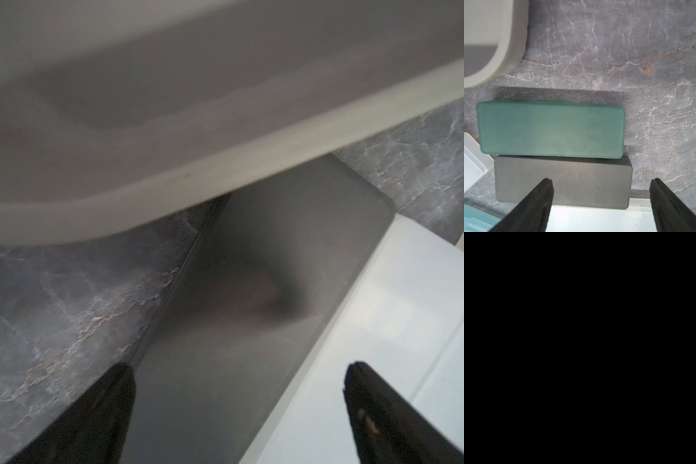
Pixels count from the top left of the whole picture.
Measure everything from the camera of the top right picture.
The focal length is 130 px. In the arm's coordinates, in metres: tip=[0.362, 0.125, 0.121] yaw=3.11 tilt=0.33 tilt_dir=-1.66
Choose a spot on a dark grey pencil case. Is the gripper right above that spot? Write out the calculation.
Dark grey pencil case: pixel (590, 176)
Spot straight below the gripper: (598, 145)
Error right in the image ≈ -0.012 m
Error up in the image ≈ -0.042 m
Image right, in the arm's axes = (cos(yaw), sin(yaw)) = (cos(3.11), sin(3.11)) = (-1.000, 0.032)
Image up, in the arm's axes = (-sin(yaw), cos(yaw)) = (-0.032, -1.000)
Move = error right × image right + error up × image up = -0.012 × (-1.000, 0.032) + (-0.042) × (-0.032, -1.000) = (0.013, 0.042) m
Target = tip + move = (0.362, 0.125) + (0.013, 0.042) = (0.375, 0.167) m
Length of the move = √(0.013² + 0.042²) = 0.044 m
Lined up (within 0.02 m)? 0.044 ≥ 0.02, so no
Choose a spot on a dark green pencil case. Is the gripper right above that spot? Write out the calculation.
Dark green pencil case: pixel (552, 130)
Spot straight below the gripper: (598, 145)
Error right in the image ≈ -0.061 m
Error up in the image ≈ 0.019 m
Image right, in the arm's axes = (cos(yaw), sin(yaw)) = (cos(3.11), sin(3.11)) = (-1.000, 0.032)
Image up, in the arm's axes = (-sin(yaw), cos(yaw)) = (-0.032, -1.000)
Move = error right × image right + error up × image up = -0.061 × (-1.000, 0.032) + 0.019 × (-0.032, -1.000) = (0.060, -0.021) m
Target = tip + move = (0.362, 0.125) + (0.060, -0.021) = (0.422, 0.104) m
Length of the move = √(0.060² + (-0.021)²) = 0.064 m
Lined up (within 0.02 m)? 0.064 ≥ 0.02, so no
